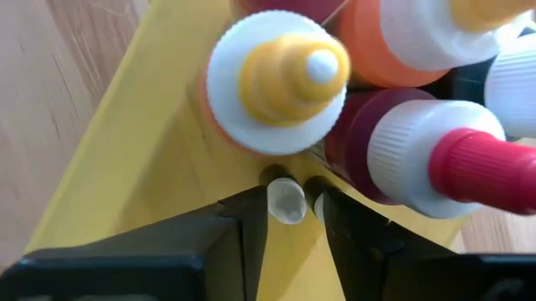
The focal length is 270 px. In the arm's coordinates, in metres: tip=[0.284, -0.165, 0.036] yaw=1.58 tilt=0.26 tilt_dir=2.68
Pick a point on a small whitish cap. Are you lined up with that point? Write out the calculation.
Small whitish cap: pixel (286, 201)
Going straight down, the gripper lands at: (293, 188)
Error right in the image: about -0.002 m
Error up in the image: about -0.006 m
Image right, in the arm's axes = (cos(yaw), sin(yaw)) = (cos(1.58), sin(1.58)) = (-0.009, 1.000)
Image up, in the arm's axes = (-sin(yaw), cos(yaw)) = (-1.000, -0.009)
Move = error right * image right + error up * image up = -0.002 * (-0.009, 1.000) + (-0.006) * (-1.000, -0.009) = (0.006, -0.002) m
New position = tip + move = (0.284, -0.165) + (0.006, -0.002) = (0.290, -0.167) m
Distance to move = sqrt(0.006^2 + (-0.002)^2) = 0.006 m
Lined up (within 0.02 m)? 0.006 < 0.02, so yes
